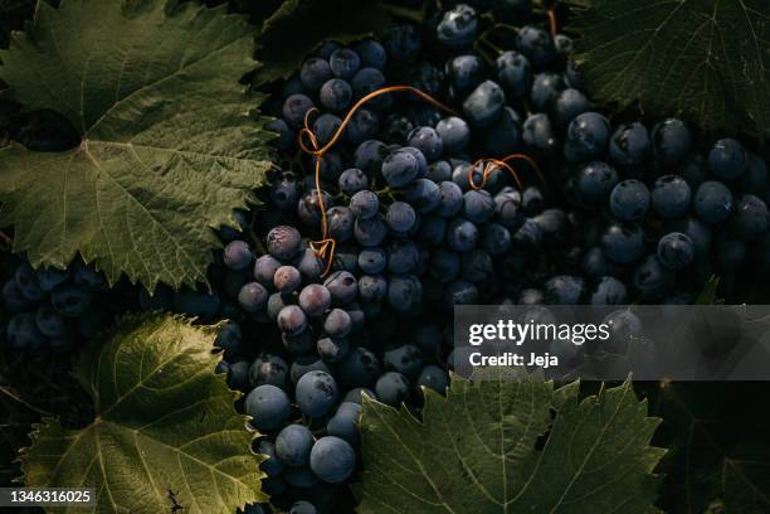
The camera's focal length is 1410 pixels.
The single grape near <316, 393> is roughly 15 millimeters across.
